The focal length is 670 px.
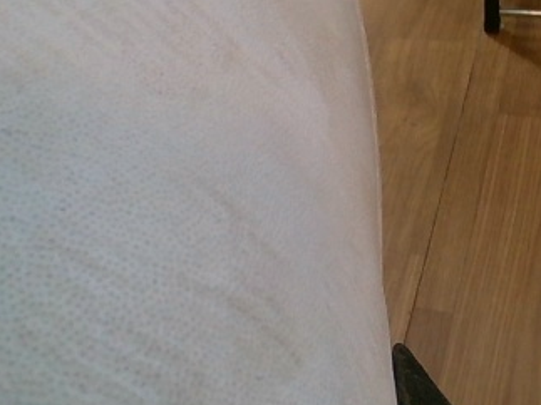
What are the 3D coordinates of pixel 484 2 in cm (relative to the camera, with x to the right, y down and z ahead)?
(23.5, -21.9, 72.0)

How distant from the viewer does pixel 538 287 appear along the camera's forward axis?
0.55 metres

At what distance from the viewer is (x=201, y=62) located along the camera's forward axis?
71 mm

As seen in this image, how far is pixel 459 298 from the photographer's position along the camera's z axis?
558mm

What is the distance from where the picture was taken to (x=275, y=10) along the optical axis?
0.08 m

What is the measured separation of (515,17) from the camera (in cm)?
73.7

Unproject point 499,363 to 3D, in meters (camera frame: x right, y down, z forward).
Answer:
(0.183, 0.129, 0.518)

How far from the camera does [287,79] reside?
73 mm

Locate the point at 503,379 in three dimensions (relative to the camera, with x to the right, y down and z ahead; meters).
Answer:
(0.184, 0.139, 0.510)

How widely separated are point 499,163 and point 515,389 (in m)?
0.22

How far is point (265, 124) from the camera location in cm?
7.0

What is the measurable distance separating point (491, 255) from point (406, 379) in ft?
1.74

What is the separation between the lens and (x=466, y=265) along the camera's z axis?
22.64 inches

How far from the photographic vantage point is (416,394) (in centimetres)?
7.8
